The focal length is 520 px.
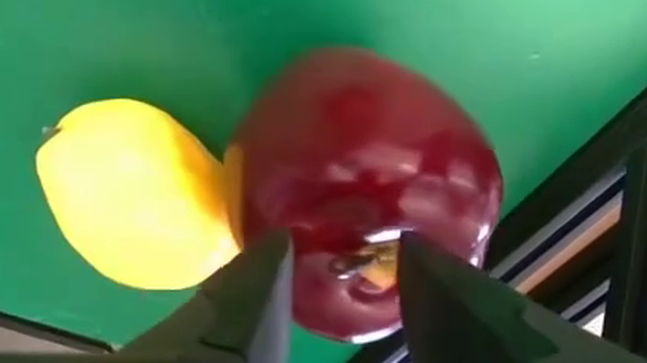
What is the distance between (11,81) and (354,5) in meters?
0.11

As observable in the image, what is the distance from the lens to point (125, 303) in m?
0.23

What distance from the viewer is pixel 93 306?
8.82 inches

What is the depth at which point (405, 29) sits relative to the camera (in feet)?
0.55

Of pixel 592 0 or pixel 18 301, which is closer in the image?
pixel 592 0

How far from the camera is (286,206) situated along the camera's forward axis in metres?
0.12

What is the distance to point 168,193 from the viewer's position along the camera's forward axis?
148 millimetres

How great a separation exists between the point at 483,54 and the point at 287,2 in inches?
2.76

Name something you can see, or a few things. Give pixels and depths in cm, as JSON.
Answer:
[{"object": "dark red round fruit", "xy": [365, 188], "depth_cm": 11.2}, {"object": "lemon", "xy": [133, 195], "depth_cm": 14.4}]

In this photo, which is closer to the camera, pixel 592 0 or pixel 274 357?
pixel 274 357

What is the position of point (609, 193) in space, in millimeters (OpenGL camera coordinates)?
(111, -4, -205)

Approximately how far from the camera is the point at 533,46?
0.585ft

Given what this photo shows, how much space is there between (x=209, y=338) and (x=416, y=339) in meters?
0.04

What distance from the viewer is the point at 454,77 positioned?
7.15 inches

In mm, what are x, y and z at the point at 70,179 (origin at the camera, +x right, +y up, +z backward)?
(-71, 1, -141)

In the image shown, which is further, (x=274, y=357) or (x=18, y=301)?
(x=18, y=301)

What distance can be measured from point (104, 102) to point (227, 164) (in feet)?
0.15

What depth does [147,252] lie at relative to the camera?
0.496ft
